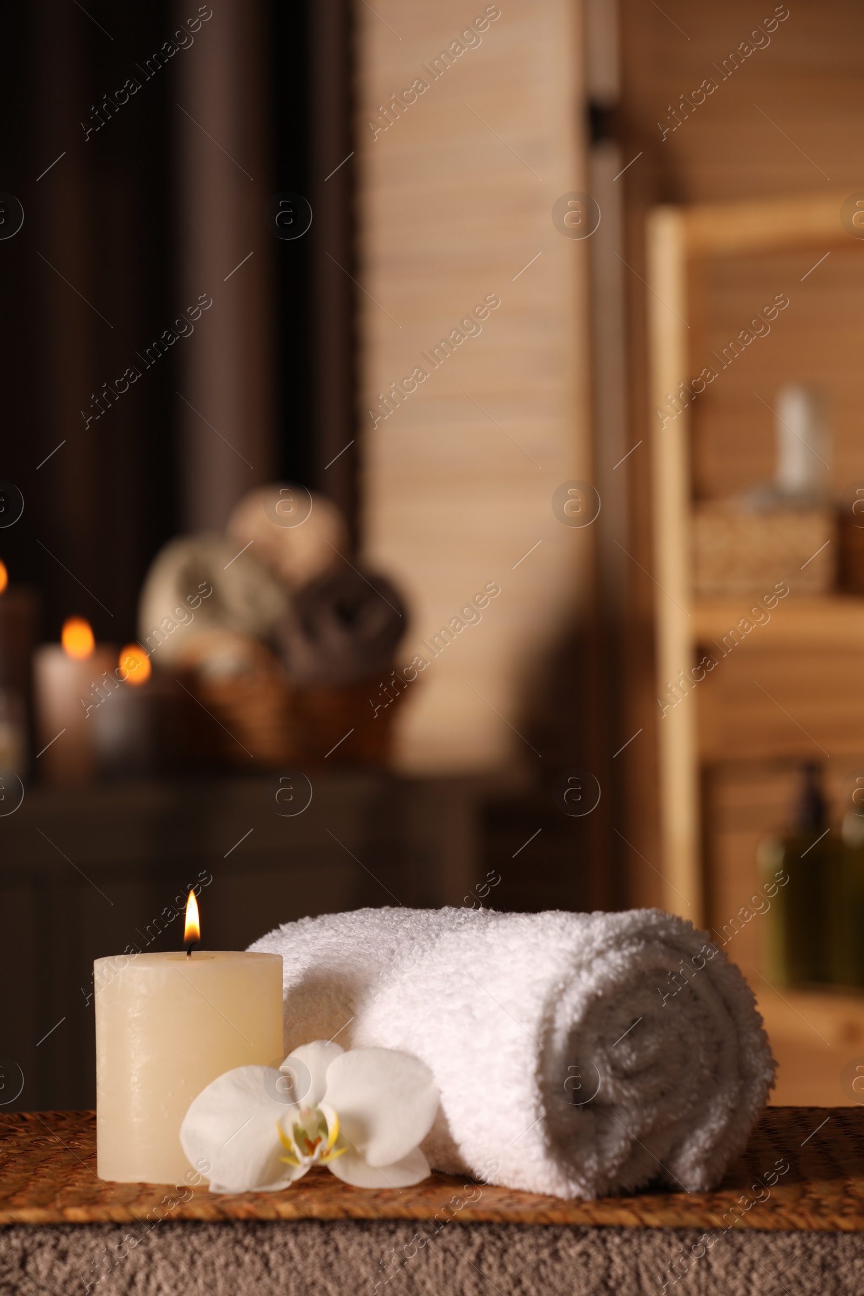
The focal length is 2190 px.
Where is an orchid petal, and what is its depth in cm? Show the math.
Location: (238, 1133)
Opposite edges: (231, 1071), (245, 1191)
Apparent size = √((245 - 231)² + (1191 - 1071)²) = 121 px
True size ≈ 4.5 cm
Depth = focal length × true size / apparent size = 2190 × 4.5 / 121 = 81.4 cm
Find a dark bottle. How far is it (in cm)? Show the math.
Location: (803, 891)
Opposite edges: (798, 984), (809, 763)
Apparent size = √((809 - 798)² + (984 - 763)²) = 221 px
True size ≈ 20.0 cm
Depth = focal length × true size / apparent size = 2190 × 20.0 / 221 = 198.2 cm
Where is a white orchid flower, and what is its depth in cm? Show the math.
Location: (315, 1120)
Opposite edges: (180, 1135), (437, 1105)
Apparent size = √((437 - 180)² + (1135 - 1105)²) = 259 px
True size ≈ 9.6 cm
Depth = focal length × true size / apparent size = 2190 × 9.6 / 259 = 81.2 cm
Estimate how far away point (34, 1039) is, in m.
1.779
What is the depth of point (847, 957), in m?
1.956
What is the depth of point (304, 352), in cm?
241.2
